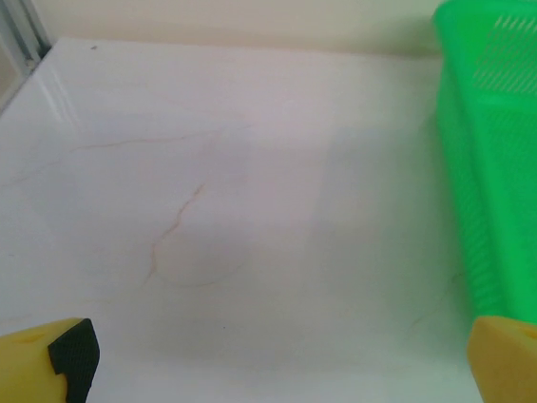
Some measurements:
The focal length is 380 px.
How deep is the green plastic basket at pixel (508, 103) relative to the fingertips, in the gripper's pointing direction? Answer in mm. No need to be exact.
~319 mm
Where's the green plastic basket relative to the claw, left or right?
Right
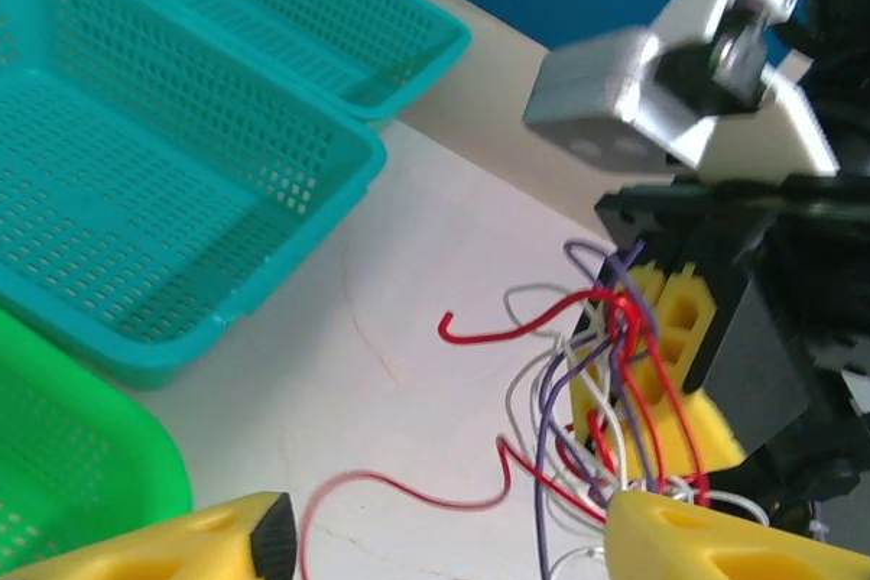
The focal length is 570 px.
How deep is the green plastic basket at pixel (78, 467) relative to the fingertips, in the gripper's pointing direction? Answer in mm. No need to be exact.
~143 mm
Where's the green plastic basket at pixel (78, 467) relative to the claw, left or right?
Left
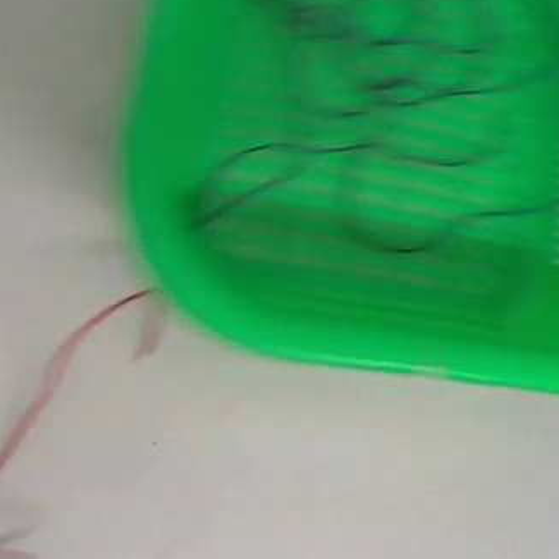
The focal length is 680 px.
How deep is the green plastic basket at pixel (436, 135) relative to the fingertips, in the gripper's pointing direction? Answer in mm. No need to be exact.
~274 mm
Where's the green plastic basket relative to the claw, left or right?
Right
